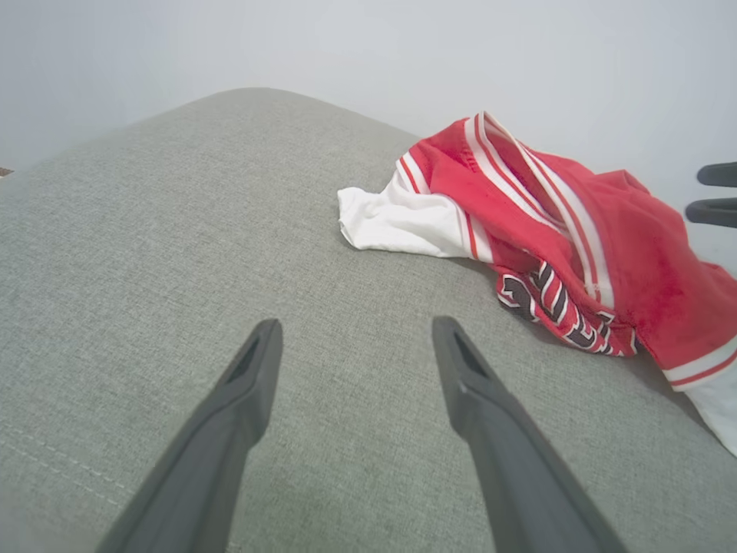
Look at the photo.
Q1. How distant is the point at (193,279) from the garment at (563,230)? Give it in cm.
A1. 25.4 cm

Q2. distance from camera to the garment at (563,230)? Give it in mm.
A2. 265 mm

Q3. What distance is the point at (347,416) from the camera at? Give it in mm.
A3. 209 mm

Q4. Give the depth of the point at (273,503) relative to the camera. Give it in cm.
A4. 18.2 cm

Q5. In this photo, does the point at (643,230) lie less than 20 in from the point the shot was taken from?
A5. yes

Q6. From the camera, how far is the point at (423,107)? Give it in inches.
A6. 25.0 in

